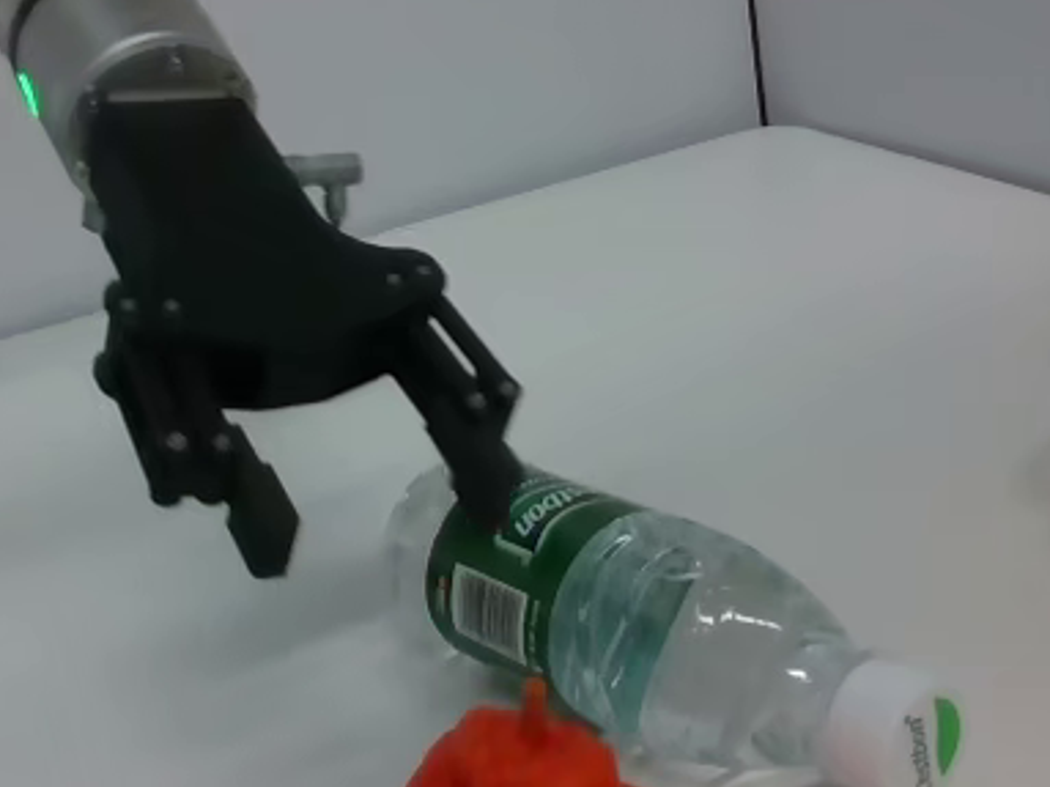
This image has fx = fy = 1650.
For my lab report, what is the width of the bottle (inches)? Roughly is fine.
I'd say 2 inches.
